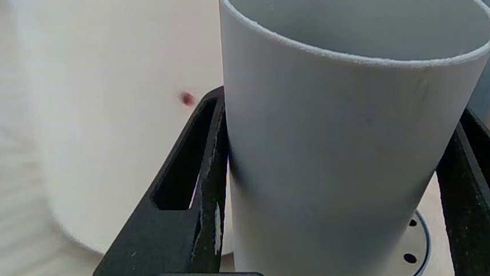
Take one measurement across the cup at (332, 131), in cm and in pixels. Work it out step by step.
True span ≈ 5.6 cm
Edges: (228, 131), (453, 131)
Span in pixels = 453 − 228 = 225 px
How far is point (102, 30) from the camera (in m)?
0.185
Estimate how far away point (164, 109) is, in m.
0.205
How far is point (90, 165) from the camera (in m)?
0.225
